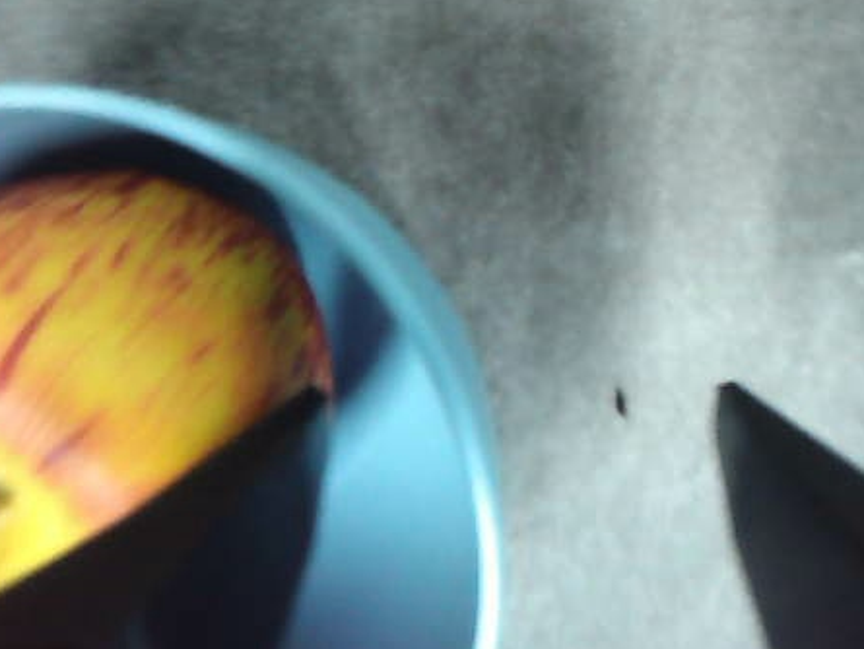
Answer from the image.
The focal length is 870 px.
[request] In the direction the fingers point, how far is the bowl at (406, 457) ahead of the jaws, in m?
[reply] Roughly 0.022 m.
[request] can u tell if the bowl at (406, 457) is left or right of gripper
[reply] Left, as far as I can tell.
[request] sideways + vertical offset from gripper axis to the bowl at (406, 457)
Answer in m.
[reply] The gripper should go 0.020 m left and 0.025 m down.
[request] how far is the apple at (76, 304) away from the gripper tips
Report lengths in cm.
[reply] Estimated at 6.0 cm.
